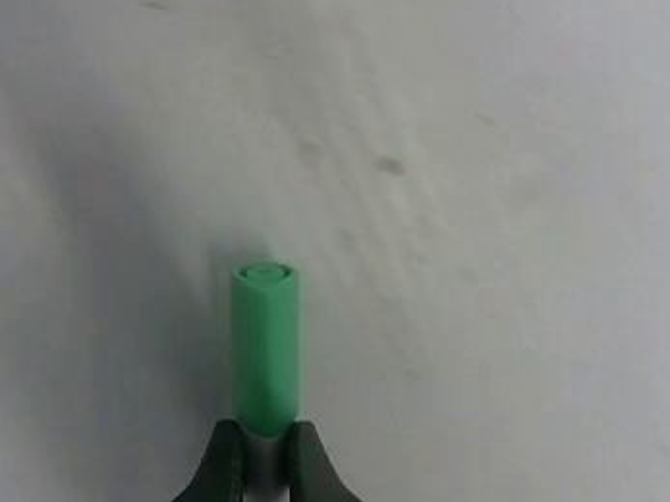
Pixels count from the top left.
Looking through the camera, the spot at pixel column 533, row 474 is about 0.172 m away.
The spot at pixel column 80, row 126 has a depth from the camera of 0.127 m.
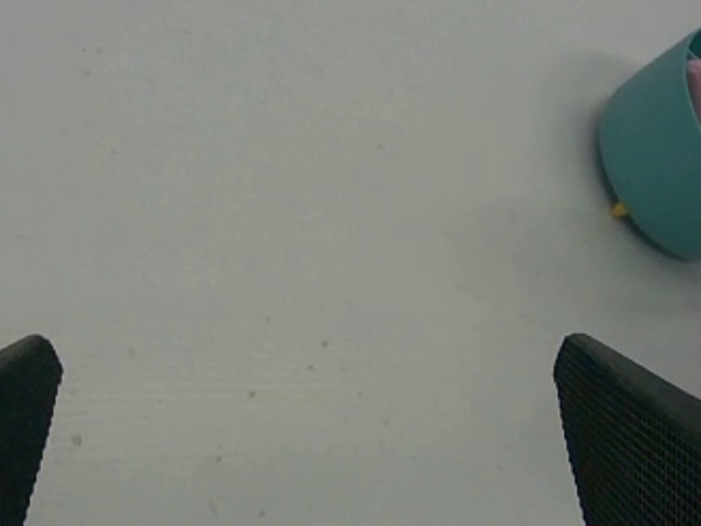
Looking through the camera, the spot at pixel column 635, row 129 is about 0.550 m away.
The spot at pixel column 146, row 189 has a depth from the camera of 0.415 m.
